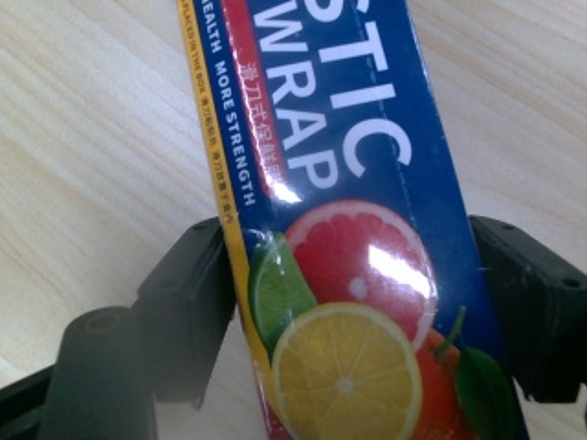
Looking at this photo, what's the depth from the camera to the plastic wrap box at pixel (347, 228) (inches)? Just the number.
3.0
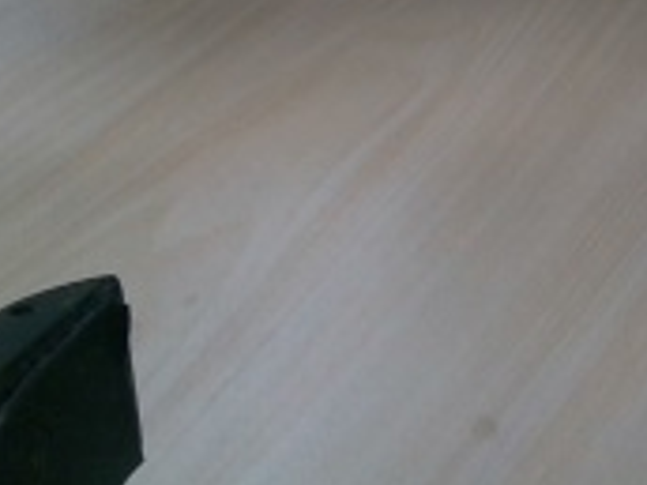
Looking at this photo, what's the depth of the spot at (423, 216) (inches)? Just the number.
9.2
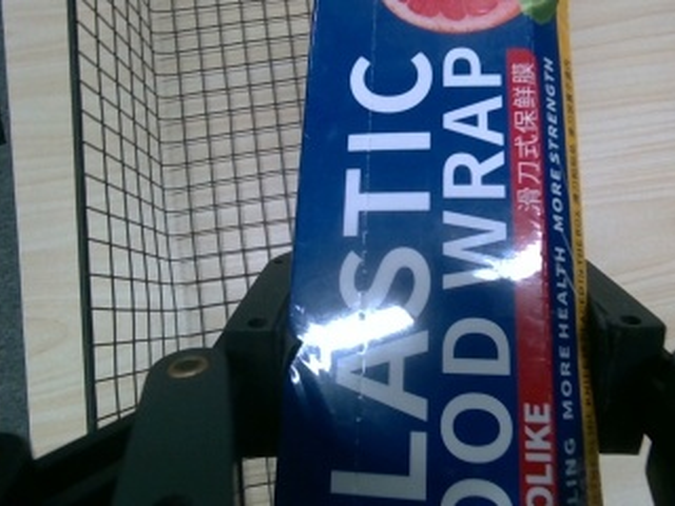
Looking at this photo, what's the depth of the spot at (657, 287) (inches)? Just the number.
8.8
